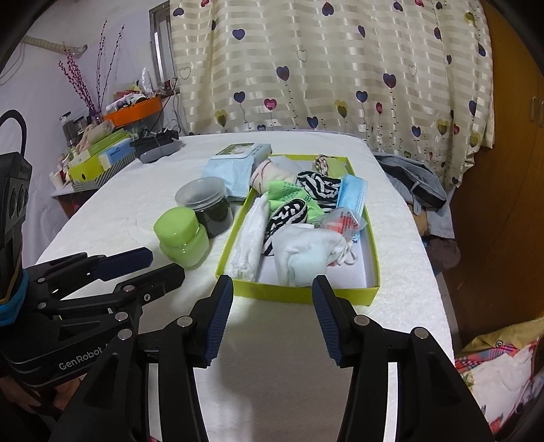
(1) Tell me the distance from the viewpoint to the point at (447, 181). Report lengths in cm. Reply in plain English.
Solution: Somewhere near 74.2cm.
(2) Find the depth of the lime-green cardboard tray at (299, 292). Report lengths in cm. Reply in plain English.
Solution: I'd say 17.7cm.
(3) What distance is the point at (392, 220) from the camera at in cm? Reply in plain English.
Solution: Maybe 27.0cm.
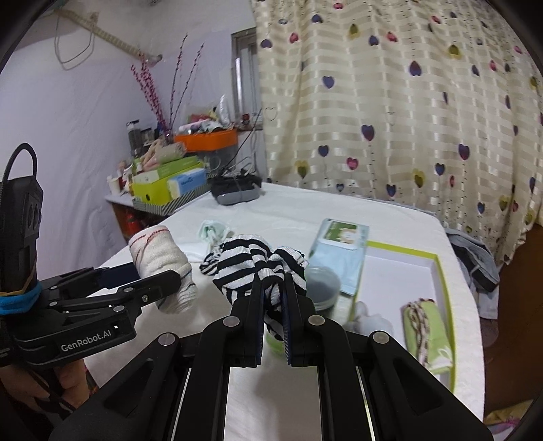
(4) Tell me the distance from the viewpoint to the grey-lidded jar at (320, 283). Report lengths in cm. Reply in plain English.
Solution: Somewhere near 25.3cm.
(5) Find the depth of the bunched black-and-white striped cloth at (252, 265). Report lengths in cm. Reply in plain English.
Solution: I'd say 12.2cm.
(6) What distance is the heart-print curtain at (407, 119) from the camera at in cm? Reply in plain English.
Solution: Maybe 55.8cm.
